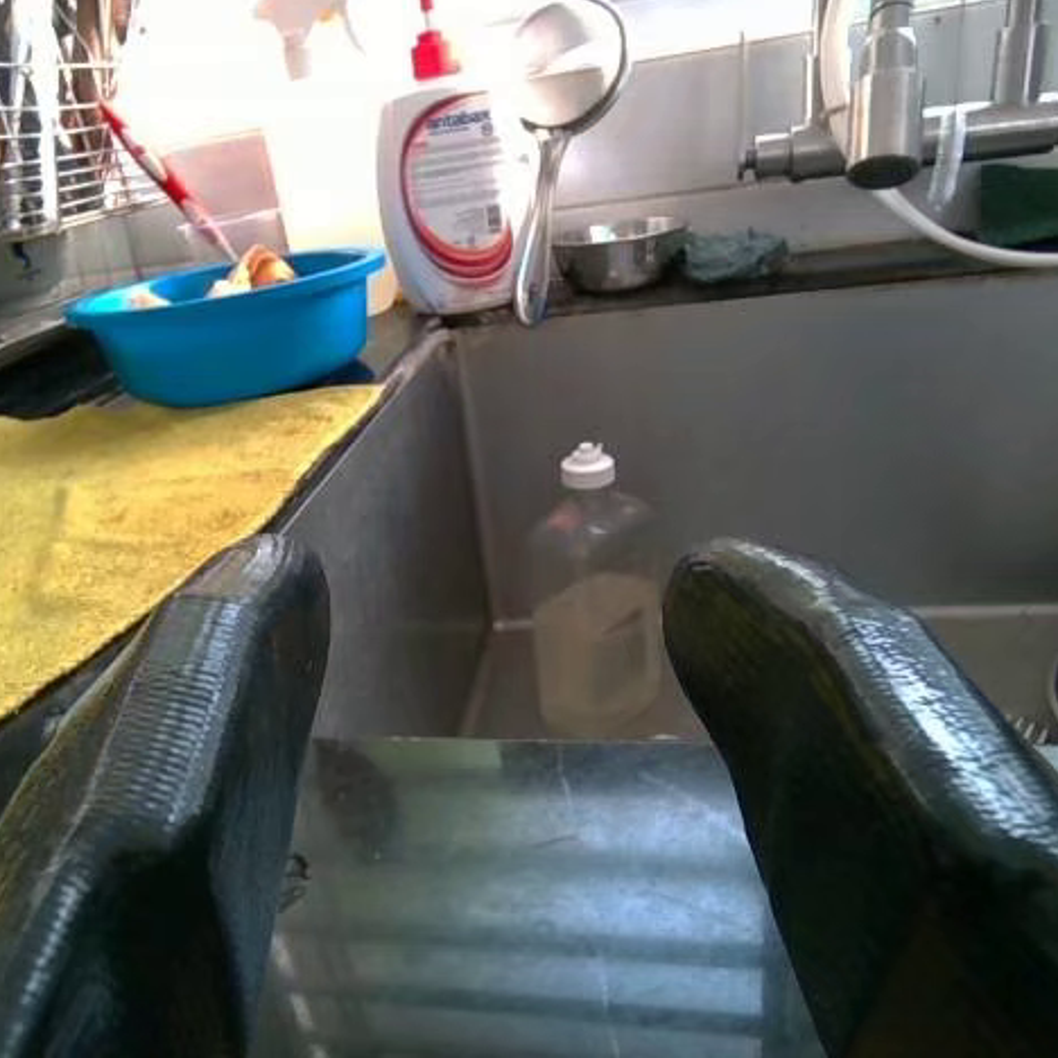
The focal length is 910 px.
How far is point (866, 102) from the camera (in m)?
0.31
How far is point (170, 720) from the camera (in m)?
0.06
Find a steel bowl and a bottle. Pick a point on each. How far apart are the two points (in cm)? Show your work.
Steel bowl: at (611, 256), depth ≈ 52.8 cm
Bottle: at (451, 163), depth ≈ 52.1 cm
Difference in the image plane ≈ 10.7 cm
Depth difference = 52.8 - 52.1 = 0.7 cm
Total distance = √(difference in the image plane² + depth difference²) = √(10.7² + 0.7²) = 10.7 cm
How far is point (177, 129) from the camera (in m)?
0.59
